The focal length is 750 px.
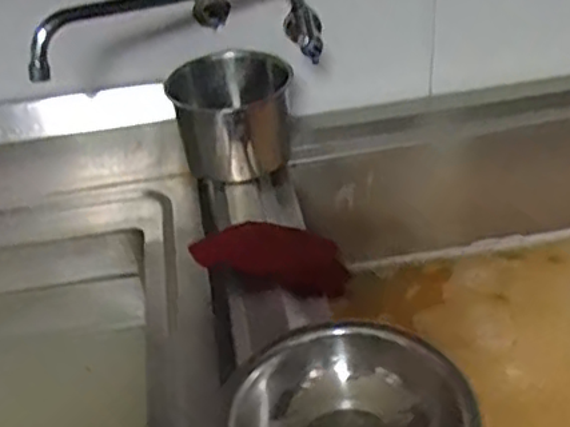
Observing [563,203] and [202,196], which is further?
[563,203]

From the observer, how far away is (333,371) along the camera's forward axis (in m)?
0.61

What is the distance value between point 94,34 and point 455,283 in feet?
1.92

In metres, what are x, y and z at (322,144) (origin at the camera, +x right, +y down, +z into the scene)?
(0.049, -0.091, 0.998)

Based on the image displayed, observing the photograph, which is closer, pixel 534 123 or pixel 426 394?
pixel 426 394

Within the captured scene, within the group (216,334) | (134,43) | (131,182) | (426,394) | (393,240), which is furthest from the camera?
(393,240)

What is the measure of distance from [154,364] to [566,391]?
18.87 inches

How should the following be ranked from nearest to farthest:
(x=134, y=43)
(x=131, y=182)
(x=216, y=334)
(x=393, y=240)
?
1. (x=216, y=334)
2. (x=134, y=43)
3. (x=131, y=182)
4. (x=393, y=240)

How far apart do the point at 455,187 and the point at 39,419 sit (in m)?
0.75

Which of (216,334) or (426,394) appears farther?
(216,334)

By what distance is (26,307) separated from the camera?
3.365 ft

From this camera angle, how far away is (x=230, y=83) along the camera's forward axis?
98.2 centimetres

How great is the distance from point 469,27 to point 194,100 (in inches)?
15.58

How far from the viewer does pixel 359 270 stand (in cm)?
110.7

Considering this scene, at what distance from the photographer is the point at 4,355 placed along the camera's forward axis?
3.664 ft

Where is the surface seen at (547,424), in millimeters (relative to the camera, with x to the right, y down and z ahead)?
(293, 236, 848)

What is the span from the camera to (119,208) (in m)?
1.02

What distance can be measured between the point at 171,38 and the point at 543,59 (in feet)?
1.78

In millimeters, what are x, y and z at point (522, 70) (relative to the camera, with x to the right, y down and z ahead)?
(347, -210, 1108)

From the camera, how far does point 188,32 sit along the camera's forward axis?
97.0 cm

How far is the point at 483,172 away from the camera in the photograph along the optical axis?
110.8 centimetres

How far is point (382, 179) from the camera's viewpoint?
1.06 m

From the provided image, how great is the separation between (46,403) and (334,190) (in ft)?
1.89
